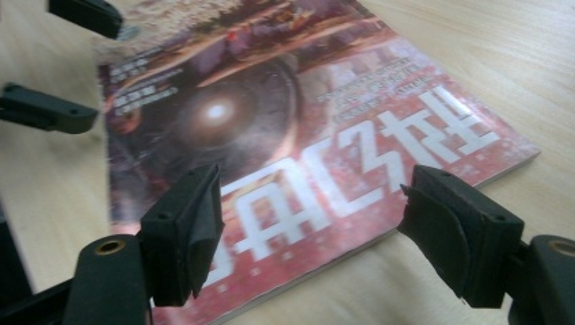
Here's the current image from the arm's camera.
depth margin pixel (x=60, y=54) over pixel (x=441, y=34):
6.1 cm
greater camera distance (pixel (x=518, y=41), pixel (x=132, y=220)):
Pixel (x=518, y=41)
farther item, pixel (x=383, y=290) vs pixel (x=486, y=75):
Pixel (x=486, y=75)
pixel (x=346, y=58) camera distance:
17.6 cm
3D distance between pixel (x=486, y=75) and pixel (x=132, y=220):
19.7 cm
pixel (x=518, y=41) to pixel (x=60, y=54) straight line:
32.7 cm
